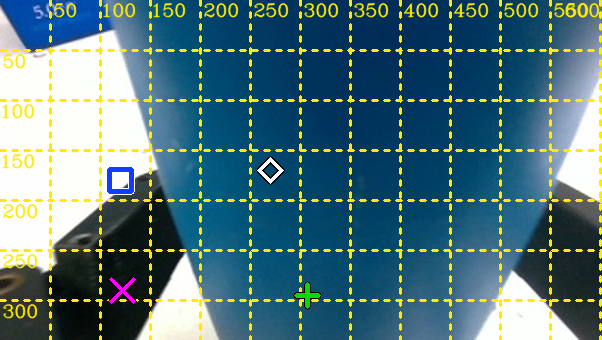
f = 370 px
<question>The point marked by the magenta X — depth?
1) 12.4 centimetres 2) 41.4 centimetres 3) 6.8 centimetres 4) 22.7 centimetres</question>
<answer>3</answer>
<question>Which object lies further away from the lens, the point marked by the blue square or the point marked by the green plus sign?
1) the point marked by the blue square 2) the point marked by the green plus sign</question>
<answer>1</answer>
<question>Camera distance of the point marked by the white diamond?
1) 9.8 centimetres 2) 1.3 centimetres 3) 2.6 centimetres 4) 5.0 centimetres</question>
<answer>4</answer>
